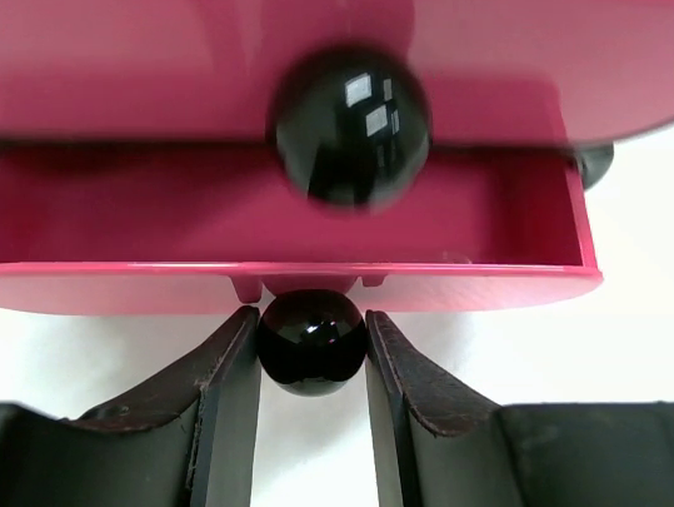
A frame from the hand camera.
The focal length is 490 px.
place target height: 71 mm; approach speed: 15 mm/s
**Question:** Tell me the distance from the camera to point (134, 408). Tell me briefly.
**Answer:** Maybe 7.4 cm.

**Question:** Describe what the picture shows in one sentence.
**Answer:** Two dark gripper fingers pinch a shiny black ball-shaped knob on an open, empty-looking deep pink drawer, with another black knob above it and a white surface behind.

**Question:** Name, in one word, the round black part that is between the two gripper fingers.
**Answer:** Knob

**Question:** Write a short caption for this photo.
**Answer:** A gripper holds the round black knob of an open pink drawer.

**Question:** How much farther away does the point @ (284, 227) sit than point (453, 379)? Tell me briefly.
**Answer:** Estimated 7.3 cm.

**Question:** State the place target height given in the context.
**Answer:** 71 mm

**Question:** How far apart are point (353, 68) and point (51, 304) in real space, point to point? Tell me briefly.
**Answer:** ~10.9 cm

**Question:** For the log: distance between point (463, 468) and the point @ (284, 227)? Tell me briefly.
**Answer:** 12.2 cm or so.

